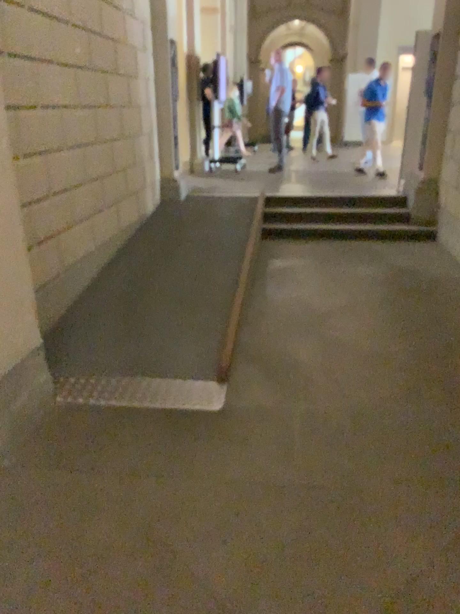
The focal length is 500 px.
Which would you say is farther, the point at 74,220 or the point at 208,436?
the point at 74,220

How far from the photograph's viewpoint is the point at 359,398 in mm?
2719

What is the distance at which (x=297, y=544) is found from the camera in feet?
5.92

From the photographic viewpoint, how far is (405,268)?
4.86 meters

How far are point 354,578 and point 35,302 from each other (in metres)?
2.57

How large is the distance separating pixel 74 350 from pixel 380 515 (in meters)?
2.04

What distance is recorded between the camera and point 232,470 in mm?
2174

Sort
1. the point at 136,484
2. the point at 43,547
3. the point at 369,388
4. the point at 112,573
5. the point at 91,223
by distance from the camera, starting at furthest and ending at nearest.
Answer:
the point at 91,223 → the point at 369,388 → the point at 136,484 → the point at 43,547 → the point at 112,573

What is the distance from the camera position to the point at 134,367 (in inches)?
117

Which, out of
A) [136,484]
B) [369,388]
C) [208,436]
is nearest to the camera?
[136,484]

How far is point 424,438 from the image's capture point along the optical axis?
2.38m

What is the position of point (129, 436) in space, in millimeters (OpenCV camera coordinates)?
(-479, 655, 2406)

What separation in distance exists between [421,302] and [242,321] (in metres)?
1.51

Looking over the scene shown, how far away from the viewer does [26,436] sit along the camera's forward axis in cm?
238

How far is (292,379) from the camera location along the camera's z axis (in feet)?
9.53

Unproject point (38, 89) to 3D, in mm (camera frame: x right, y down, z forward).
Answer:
(-1162, -1287, 3047)

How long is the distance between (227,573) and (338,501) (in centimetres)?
56

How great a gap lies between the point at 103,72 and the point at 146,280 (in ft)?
6.12

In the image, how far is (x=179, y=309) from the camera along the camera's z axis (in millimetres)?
3627

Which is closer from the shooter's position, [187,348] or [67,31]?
[187,348]

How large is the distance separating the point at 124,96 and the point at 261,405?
3.61 m

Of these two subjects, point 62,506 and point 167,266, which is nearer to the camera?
point 62,506

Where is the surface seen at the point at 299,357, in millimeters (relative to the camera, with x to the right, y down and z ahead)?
(444, 359, 3148)
